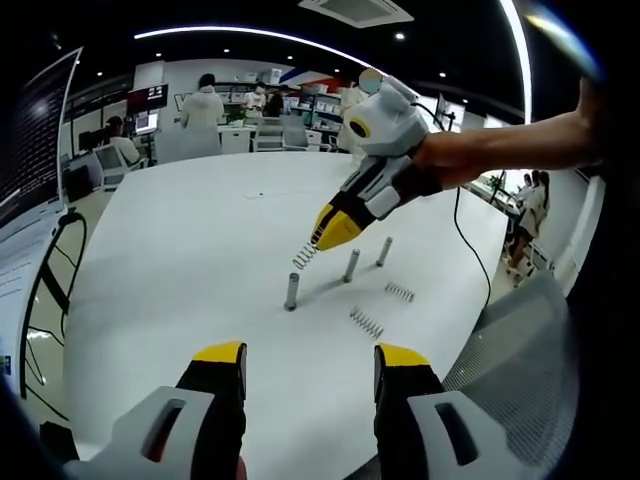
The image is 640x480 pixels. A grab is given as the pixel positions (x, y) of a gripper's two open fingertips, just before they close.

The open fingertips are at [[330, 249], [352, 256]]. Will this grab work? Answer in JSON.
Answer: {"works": false, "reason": "misses"}

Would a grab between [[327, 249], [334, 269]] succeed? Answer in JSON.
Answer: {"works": false, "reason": "misses"}

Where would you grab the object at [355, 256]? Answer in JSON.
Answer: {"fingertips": [[339, 263], [363, 270]]}

